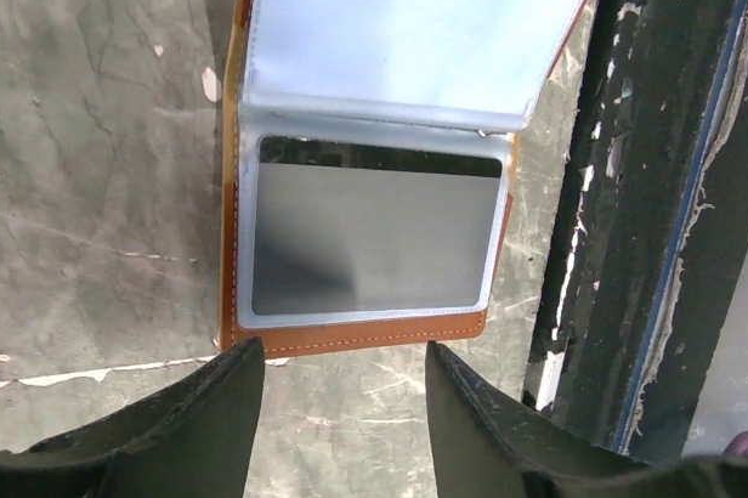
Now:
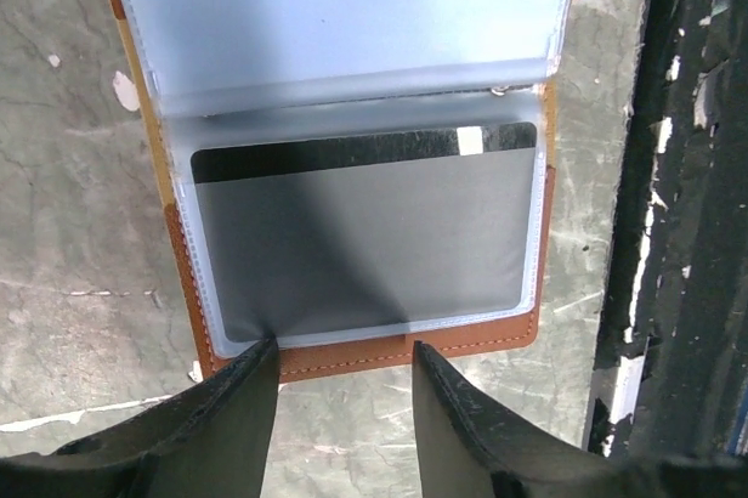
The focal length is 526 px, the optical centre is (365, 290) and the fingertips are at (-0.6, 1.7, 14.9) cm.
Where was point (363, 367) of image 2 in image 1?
[356, 346]
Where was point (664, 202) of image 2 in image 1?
[585, 229]
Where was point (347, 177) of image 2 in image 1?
[373, 178]
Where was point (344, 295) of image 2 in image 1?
[351, 281]
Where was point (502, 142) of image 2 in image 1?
[479, 170]
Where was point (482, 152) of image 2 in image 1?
[466, 175]
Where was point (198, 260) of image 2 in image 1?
[243, 234]
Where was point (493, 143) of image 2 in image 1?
[474, 170]
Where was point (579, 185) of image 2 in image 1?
[530, 208]
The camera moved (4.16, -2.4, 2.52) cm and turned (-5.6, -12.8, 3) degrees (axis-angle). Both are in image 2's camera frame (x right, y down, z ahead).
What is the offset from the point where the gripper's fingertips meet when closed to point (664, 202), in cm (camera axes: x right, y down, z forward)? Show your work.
In image 1: (585, 229)
Lens distortion: small
Without the rotation = (585, 229) rotated by (5.6, 12.8, -3) degrees = (741, 147)
Shift in x = 741 - 664 = 77 px
Pixels from centre = 741 - 365 = 376 px
Depth = (focal length * move right - pixels from centre * move ahead) / shift = (526 * 4.16 - 376 * 2.52) / 77 = (2188.16 - 947.52) / 77 = 1240.64 / 77 = 16.1 cm
Right of the camera = (x - centre x) * depth / focal length = (664 - 365) * 16.1 / 526 = 9.2 cm
Down from the camera = (y - centre y) * depth / focal length = (202 - 290) * 16.1 / 526 = -2.7 cm
Offset = (right, down, depth) - fingertips = (9.2, -2.7, 16.1) - (-0.6, 1.7, 14.9) = (9.8, -4.4, 1.2) cm
Between the fingers? no
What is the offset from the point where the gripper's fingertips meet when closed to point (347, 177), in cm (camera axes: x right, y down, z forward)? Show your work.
In image 1: (373, 178)
Lens distortion: small
Without the rotation = (373, 178) rotated by (5.6, 12.8, -3) degrees = (487, 115)
Shift in x = 487 - 347 = 140 px
Pixels from centre = 487 - 365 = 122 px
Depth = (focal length * move right - pixels from centre * move ahead) / shift = (526 * 4.16 - 122 * 2.52) / 140 = (2188.16 - 307.44) / 140 = 1880.72 / 140 = 13.4 cm
Right of the camera = (x - centre x) * depth / focal length = (347 - 365) * 13.4 / 526 = -0.5 cm
Down from the camera = (y - centre y) * depth / focal length = (177 - 290) * 13.4 / 526 = -2.9 cm
Offset = (right, down, depth) - fingertips = (-0.5, -2.9, 13.4) - (-0.6, 1.7, 14.9) = (0.1, -4.6, -1.5) cm
Between the fingers? no
